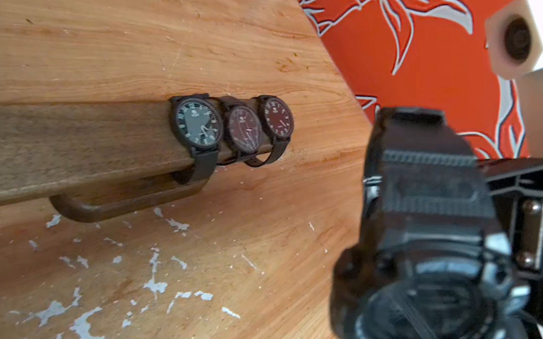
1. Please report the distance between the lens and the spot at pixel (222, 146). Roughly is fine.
29 centimetres.
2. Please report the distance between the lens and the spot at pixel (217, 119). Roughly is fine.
29 centimetres.
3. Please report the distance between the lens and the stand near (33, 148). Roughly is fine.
21 centimetres.
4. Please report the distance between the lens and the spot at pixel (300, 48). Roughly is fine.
64 centimetres.
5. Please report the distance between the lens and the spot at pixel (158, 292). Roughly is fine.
28 centimetres.
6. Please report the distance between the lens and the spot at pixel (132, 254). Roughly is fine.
29 centimetres.
